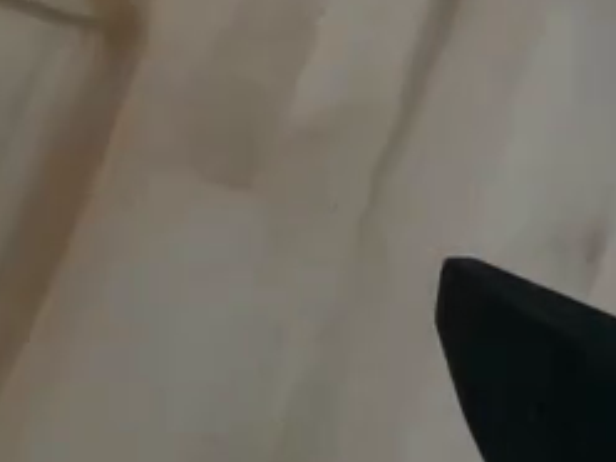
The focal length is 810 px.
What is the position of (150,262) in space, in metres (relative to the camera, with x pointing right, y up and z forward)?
(-0.067, -0.013, 0.338)

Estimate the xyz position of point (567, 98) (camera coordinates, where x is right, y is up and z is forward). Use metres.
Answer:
(0.109, 0.058, 0.369)

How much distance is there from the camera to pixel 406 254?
0.346 metres

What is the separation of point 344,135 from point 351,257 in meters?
0.054

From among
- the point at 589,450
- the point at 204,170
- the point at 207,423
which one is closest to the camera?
the point at 589,450

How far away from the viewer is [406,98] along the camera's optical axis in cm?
36.5

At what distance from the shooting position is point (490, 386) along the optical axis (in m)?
0.103

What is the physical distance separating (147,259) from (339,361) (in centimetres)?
8.8

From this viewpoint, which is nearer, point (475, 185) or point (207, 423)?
point (207, 423)

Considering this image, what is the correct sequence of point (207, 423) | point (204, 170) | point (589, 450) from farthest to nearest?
point (204, 170) > point (207, 423) > point (589, 450)

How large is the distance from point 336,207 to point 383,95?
2.21 inches

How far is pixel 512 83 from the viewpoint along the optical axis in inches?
14.53

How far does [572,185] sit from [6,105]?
0.817 feet

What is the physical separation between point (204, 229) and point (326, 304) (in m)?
0.059

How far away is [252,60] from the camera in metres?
0.366

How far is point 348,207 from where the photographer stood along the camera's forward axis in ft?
1.147

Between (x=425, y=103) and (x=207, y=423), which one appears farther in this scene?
(x=425, y=103)

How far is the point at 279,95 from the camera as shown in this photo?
1.187ft

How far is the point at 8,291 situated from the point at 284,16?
0.177 m

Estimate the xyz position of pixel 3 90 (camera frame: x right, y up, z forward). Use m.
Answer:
(-0.141, 0.065, 0.354)

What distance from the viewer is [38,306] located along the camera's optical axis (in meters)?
0.330

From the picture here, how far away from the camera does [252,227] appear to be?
345mm
